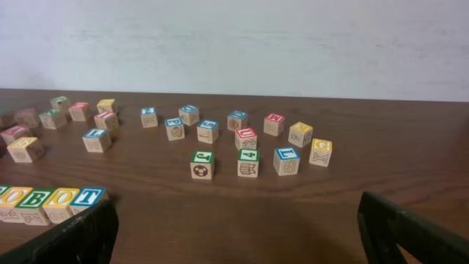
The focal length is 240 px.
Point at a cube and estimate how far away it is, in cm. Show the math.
Pixel: (202, 163)
Edges: (202, 151), (202, 178)
Apparent size = 178 - 151 = 27 px
Actual size ≈ 4.0 cm
Depth = focal length × actual size / apparent size = 240 × 4.0 / 27 = 35.6 cm
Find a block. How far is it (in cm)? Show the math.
Pixel: (286, 154)
Edges: (286, 147), (286, 174)
Apparent size = 174 - 147 = 27 px
Actual size ≈ 4.1 cm
Depth = focal length × actual size / apparent size = 240 × 4.1 / 27 = 36.4 cm
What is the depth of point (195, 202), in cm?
31.6
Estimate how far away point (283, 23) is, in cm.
53.7
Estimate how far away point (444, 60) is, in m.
0.56
